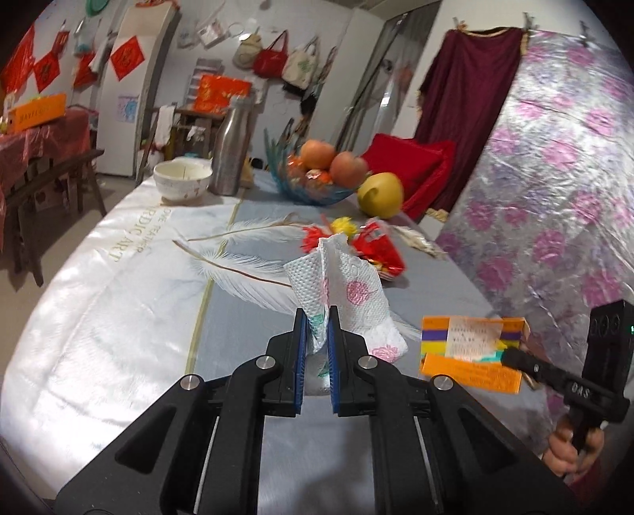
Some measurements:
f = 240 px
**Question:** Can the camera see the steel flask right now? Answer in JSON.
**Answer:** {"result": true}

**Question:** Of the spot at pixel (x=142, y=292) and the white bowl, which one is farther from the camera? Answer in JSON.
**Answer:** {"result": "white bowl"}

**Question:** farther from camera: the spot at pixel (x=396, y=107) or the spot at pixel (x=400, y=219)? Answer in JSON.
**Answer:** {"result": "spot at pixel (x=396, y=107)"}

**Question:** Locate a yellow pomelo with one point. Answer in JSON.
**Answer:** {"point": [380, 194]}

